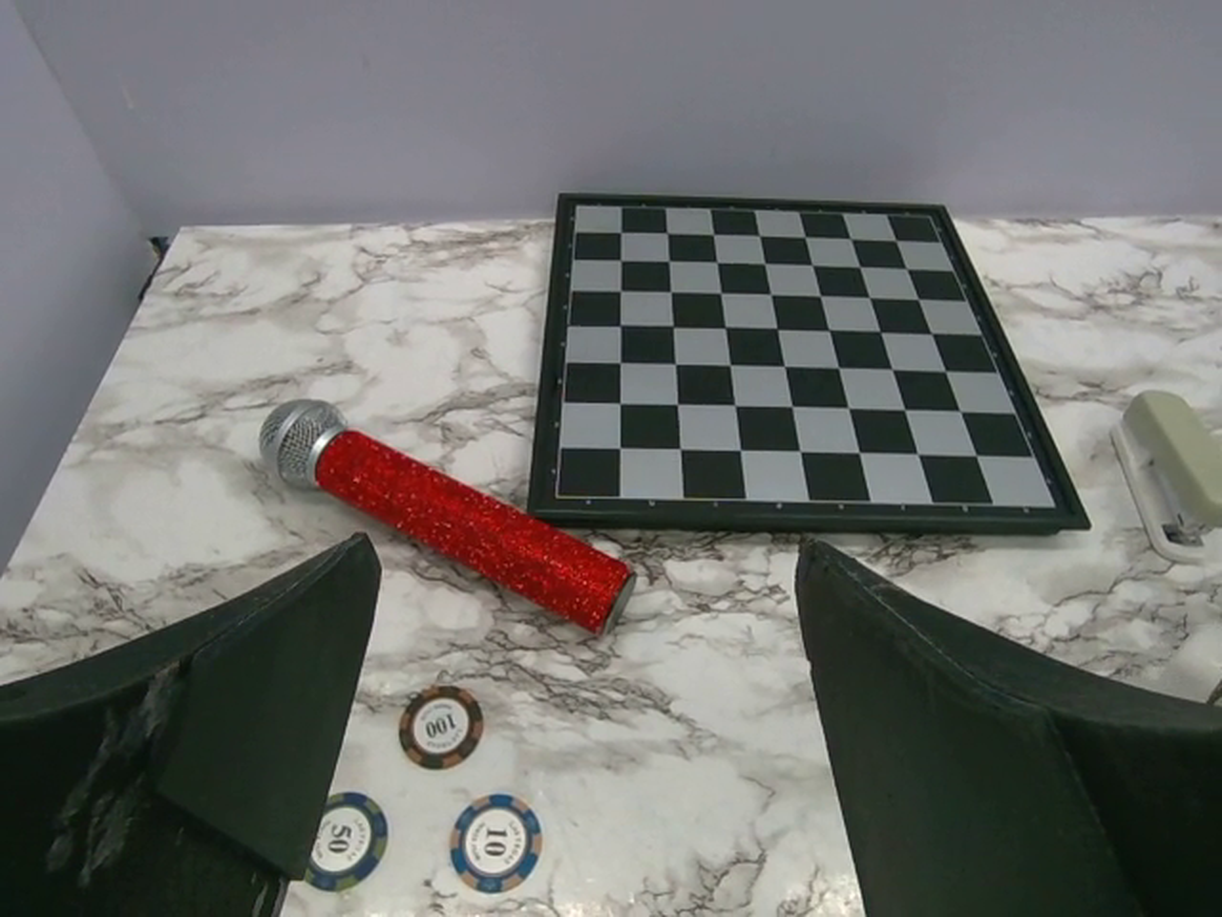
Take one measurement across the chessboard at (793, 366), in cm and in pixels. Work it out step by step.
Actual size ≈ 31.3 cm
Edges: (543, 359), (1020, 373)
Apparent size = √((1020 − 543)² + (373 − 359)²) = 477 px
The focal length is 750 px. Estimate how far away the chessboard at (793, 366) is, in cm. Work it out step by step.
Depth = focal length × actual size / apparent size = 750 × 31.3 / 477 = 49.2 cm
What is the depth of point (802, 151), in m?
0.590
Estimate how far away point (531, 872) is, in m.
0.322
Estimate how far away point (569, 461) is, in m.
0.436
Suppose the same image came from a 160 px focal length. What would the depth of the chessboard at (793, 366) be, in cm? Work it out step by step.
Depth = focal length × actual size / apparent size = 160 × 31.3 / 477 = 10.5 cm
